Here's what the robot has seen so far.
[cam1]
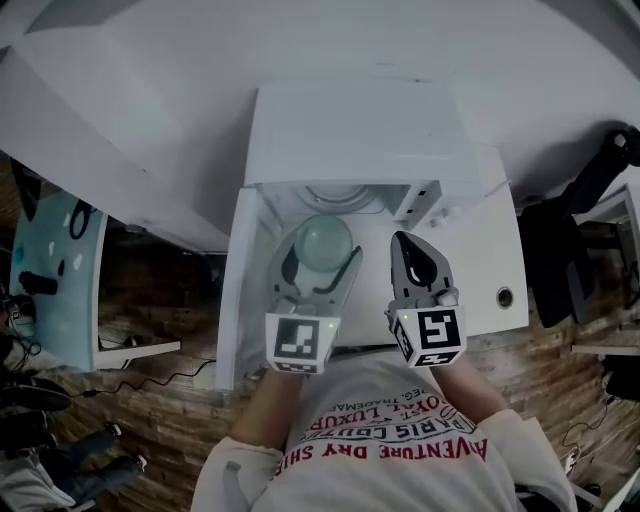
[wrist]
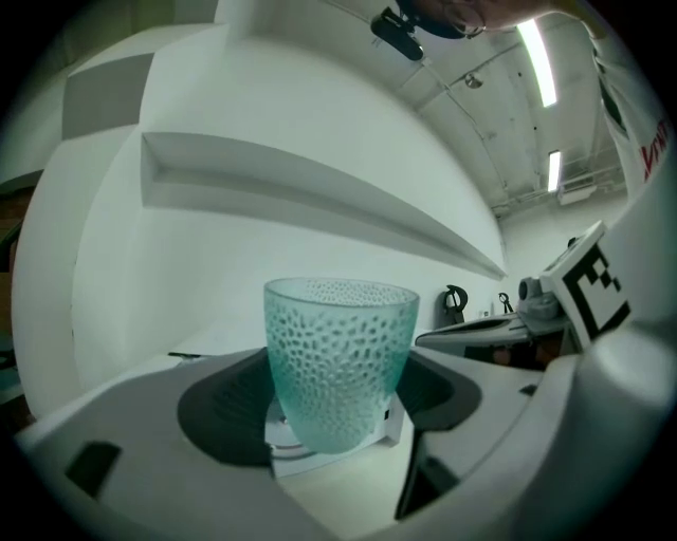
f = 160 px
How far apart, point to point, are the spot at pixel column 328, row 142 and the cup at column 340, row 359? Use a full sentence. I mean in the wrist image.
The distance separating the spot at pixel column 328, row 142 and the cup at column 340, row 359 is roughly 23.4in.

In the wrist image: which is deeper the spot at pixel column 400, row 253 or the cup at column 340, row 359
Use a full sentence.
Comparing the cup at column 340, row 359 and the spot at pixel column 400, row 253, the more distant object is the spot at pixel column 400, row 253.

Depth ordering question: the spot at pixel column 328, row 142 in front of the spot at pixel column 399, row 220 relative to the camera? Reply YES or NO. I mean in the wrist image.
YES.

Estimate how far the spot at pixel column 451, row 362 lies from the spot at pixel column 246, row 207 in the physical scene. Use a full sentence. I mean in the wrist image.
The spot at pixel column 451, row 362 lies at a distance from the spot at pixel column 246, row 207 of about 22.4in.

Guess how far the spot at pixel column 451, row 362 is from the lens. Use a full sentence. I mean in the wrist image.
The distance from the camera to the spot at pixel column 451, row 362 comes out to 2.0in.

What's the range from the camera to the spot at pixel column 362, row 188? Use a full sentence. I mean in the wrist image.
Looking through the camera, the spot at pixel column 362, row 188 is about 21.3in away.

